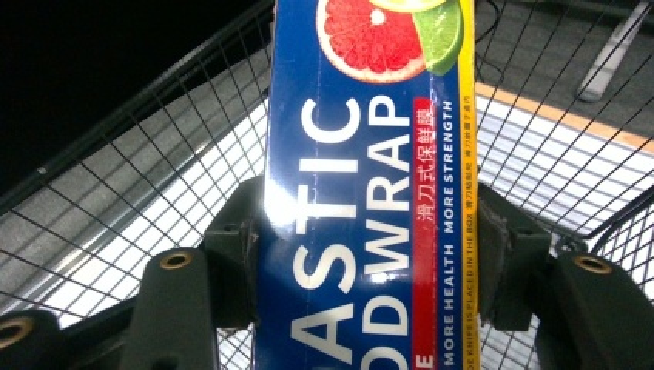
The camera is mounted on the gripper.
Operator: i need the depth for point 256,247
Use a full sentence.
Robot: Point 256,247 lies at roughly 6.7 cm from the camera.
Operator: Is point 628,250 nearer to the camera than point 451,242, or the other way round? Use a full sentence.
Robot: Looking at point 451,242 and point 628,250, what sits nearer the lens is point 451,242.
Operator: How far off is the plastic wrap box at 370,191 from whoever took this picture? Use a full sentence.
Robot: In this image, the depth of the plastic wrap box at 370,191 is roughly 6.8 cm.
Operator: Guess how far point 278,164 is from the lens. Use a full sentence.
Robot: In this image, the depth of point 278,164 is roughly 7.0 cm.
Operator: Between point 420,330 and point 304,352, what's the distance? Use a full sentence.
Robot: Between point 420,330 and point 304,352, the distance is 2.3 cm.
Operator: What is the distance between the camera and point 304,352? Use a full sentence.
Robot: By my estimate, point 304,352 is 6.4 cm from the camera.
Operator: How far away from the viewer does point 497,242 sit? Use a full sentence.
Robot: From where the picture was taken, point 497,242 is about 6.2 cm away.
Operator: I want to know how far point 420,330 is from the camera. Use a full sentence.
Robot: The distance between the camera and point 420,330 comes out to 6.4 cm.
